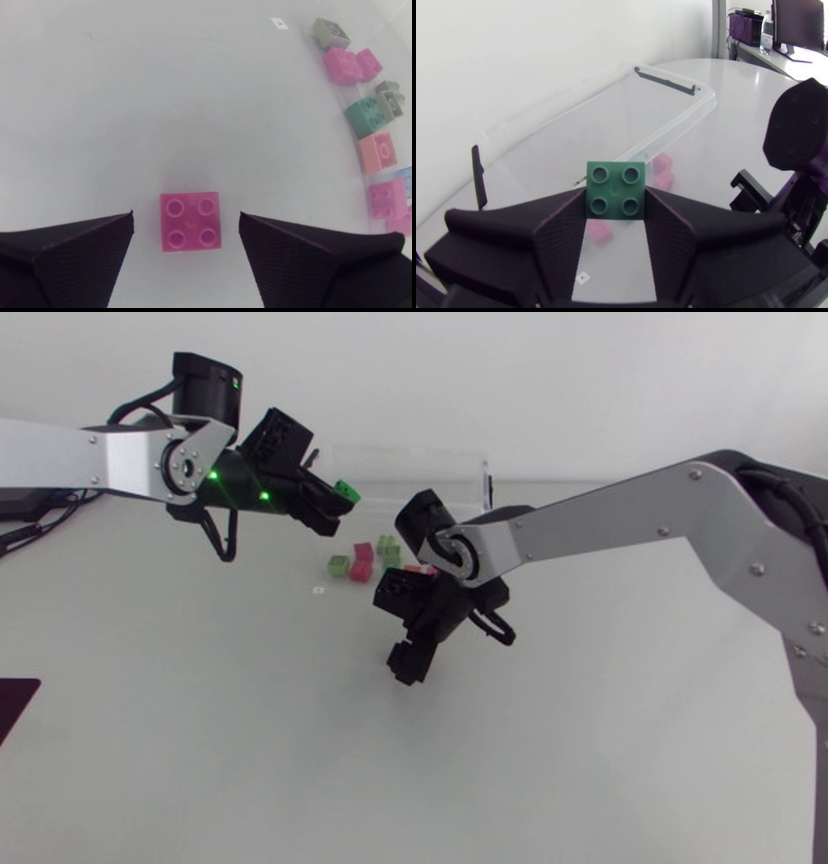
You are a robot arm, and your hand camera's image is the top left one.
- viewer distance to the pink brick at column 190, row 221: 4 in
